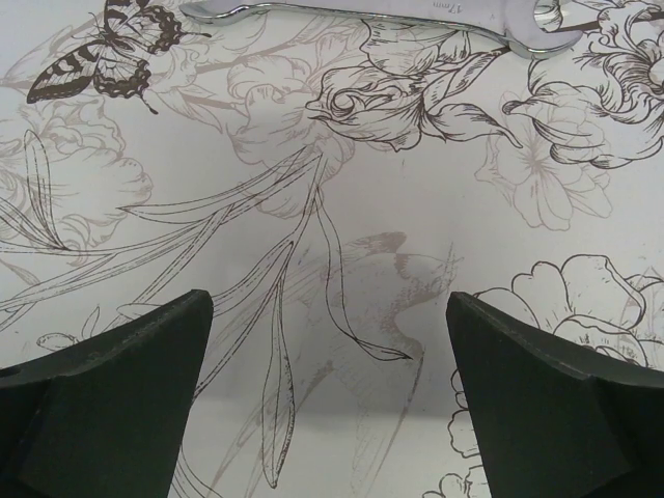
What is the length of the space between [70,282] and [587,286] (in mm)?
216

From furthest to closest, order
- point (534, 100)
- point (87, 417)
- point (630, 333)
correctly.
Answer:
point (534, 100) → point (630, 333) → point (87, 417)

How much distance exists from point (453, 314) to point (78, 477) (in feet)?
0.38

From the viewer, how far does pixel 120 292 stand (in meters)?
0.17

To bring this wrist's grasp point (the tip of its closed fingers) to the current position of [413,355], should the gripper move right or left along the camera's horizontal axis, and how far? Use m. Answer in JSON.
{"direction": "right", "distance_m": 0.038}

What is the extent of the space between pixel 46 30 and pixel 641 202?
287mm

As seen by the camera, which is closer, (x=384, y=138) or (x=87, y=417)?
(x=87, y=417)

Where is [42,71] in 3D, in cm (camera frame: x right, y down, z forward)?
(-14.3, -8.8, 19.7)

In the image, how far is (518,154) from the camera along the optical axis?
17.2cm

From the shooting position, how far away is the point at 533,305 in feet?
0.52

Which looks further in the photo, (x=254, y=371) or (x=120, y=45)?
(x=120, y=45)

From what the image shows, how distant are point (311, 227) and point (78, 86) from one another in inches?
5.33

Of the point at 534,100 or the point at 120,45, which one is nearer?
the point at 534,100

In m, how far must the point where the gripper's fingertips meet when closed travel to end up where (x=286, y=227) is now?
0.04

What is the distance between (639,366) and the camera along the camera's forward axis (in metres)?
0.08

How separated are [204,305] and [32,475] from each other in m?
0.08

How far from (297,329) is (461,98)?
4.83 inches

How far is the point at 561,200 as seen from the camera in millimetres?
167

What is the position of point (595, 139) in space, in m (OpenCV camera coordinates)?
(0.111, -0.047, 0.170)

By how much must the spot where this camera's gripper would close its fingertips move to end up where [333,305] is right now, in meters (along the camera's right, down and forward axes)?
(0.007, 0.004, 0.016)

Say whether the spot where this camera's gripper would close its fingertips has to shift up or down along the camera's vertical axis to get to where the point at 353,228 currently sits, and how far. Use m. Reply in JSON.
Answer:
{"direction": "up", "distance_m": 0.027}

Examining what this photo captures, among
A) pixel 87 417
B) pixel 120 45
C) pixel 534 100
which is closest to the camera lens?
pixel 87 417

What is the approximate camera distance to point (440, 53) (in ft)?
0.60

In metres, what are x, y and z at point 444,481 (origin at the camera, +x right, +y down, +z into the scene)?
(0.042, 0.086, 0.150)

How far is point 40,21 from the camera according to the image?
0.20 metres

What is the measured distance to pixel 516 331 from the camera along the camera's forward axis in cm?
10.1

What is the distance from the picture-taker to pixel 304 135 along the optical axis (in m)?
0.18
